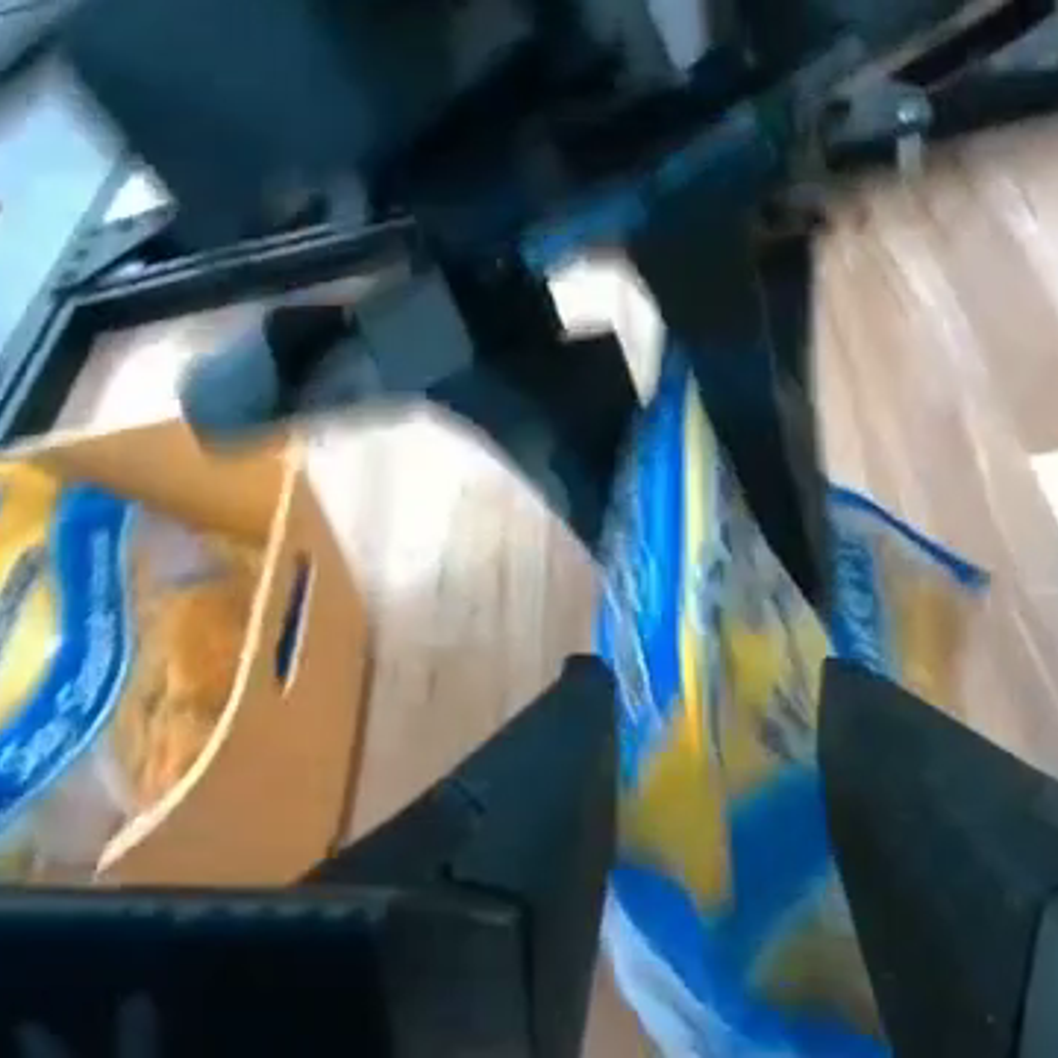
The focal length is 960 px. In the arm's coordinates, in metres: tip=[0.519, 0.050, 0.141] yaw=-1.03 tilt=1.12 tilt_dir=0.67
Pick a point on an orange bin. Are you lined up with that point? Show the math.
Orange bin: pixel (257, 692)
Spot straight below the gripper: (773, 822)
Offset right in the picture ≈ -0.124 m
Offset up in the picture ≈ 0.067 m
Picture right, in the arm's axes = (cos(yaw), sin(yaw)) = (cos(-1.03), sin(-1.03)) = (0.515, -0.857)
Picture up, in the arm's axes = (-sin(yaw), cos(yaw)) = (0.857, 0.515)
Move = offset right × picture right + offset up × picture up = -0.124 × (0.515, -0.857) + 0.067 × (0.857, 0.515) = (-0.006, 0.141) m
New position = tip + move = (0.519, 0.050) + (-0.006, 0.141) = (0.513, 0.191) m
Length of the move = √((-0.006)² + 0.141²) = 0.141 m
Lined up (within 0.02 m)? 0.141 ≥ 0.02, so no
